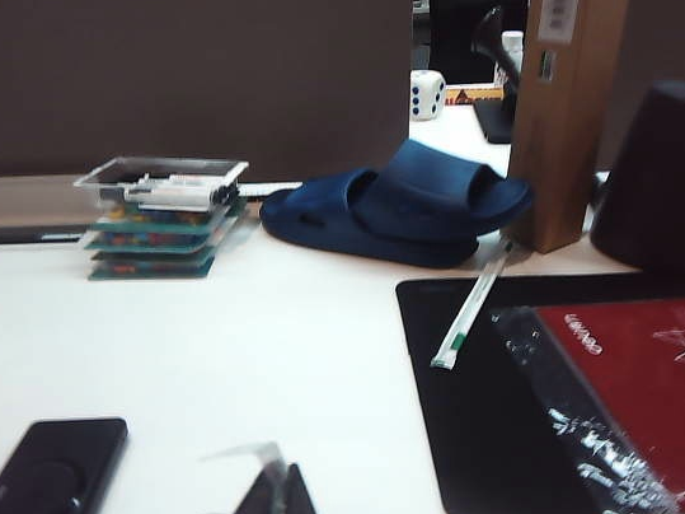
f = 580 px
**What's the depth to point (181,426)? Reply in plain English.**
16.5 inches or so.

**Between point (647,227) and point (603,419), which is nearer the lens? Reply in plain English.**
Point (603,419) is closer.

**Assess if point (120,345) is at a larger distance from the camera than point (447,398).**
Yes

**Compute the depth of point (0,331) in camera coordinates. Reply in plain English.**
The camera is 21.2 inches from point (0,331).

**how far is point (181,426) from point (647,227) in real life
Reply in plain English.**
I get 19.1 inches.

**Where along the depth axis is point (229,246), counting from the camera? Reply in plain English.**
The depth is 27.0 inches.

